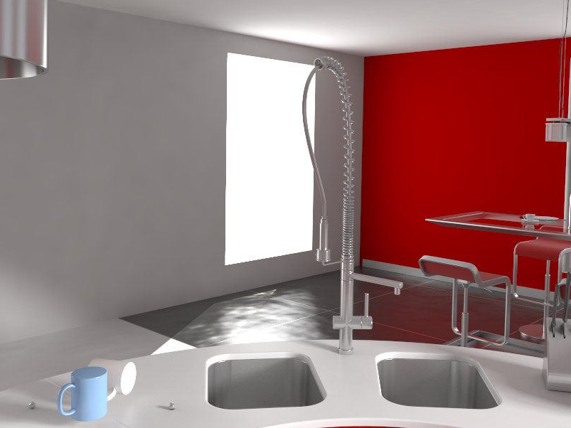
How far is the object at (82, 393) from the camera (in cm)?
146.1
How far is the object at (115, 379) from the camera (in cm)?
159.1
